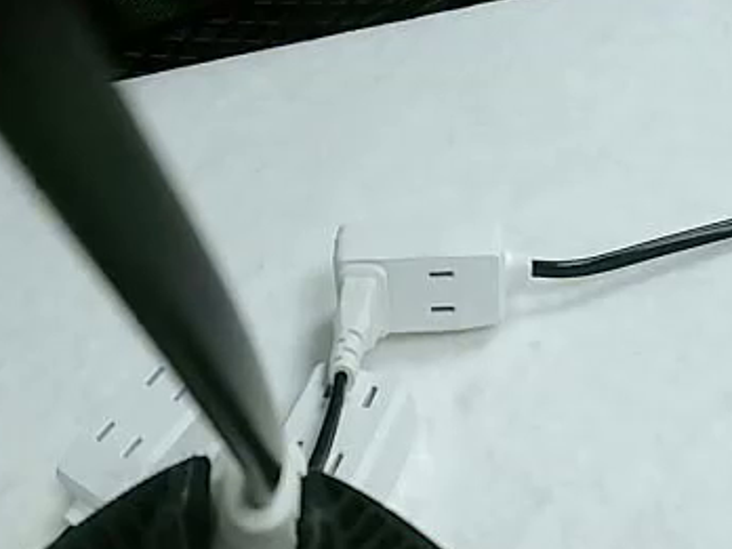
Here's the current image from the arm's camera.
> How much is the distance from the surface at x=434, y=224 to the surface at x=449, y=169?
64 millimeters.
> what is distance of the surface at x=560, y=66 to the camera
371 millimeters.
> Of the surface at x=459, y=26 and the surface at x=552, y=251, which sits deeper in the scene?
The surface at x=459, y=26.
> Looking at this photo, what's the depth of the surface at x=577, y=436?
257 millimeters.
> Depth of the surface at x=449, y=169 minus depth of the surface at x=434, y=224?
59 millimeters.
> I'd like the distance from the camera to the surface at x=529, y=449.
257 millimeters.
